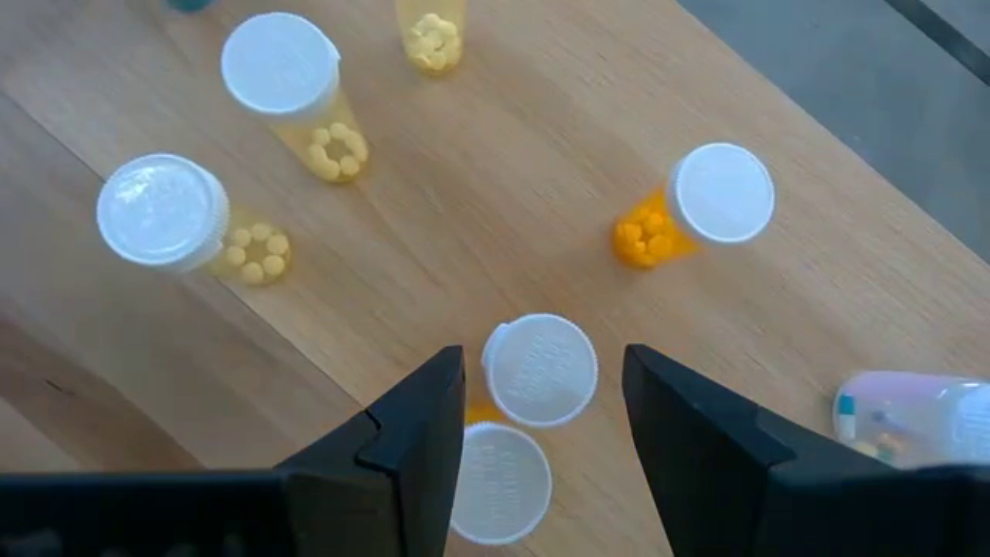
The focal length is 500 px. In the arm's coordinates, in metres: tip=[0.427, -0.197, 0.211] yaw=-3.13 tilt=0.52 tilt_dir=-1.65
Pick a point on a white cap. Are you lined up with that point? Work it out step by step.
White cap: at (539, 369)
Going straight down, the gripper lands at: (549, 363)
Offset right in the image ≈ -0.003 m
Offset up in the image ≈ -0.002 m
Image right, in the arm's axes = (cos(yaw), sin(yaw)) = (cos(-3.13), sin(-3.13)) = (-1.000, -0.012)
Image up, in the arm's axes = (-sin(yaw), cos(yaw)) = (0.012, -1.000)
Move = offset right * image right + offset up * image up = -0.003 * (-1.000, -0.012) + (-0.002) * (0.012, -1.000) = (0.003, 0.002) m
New position = tip + move = (0.427, -0.197) + (0.003, 0.002) = (0.430, -0.195) m
Distance to move = sqrt(0.003^2 + 0.002^2) = 0.004 m
Lined up (within 0.02 m)? 0.004 < 0.02, so yes
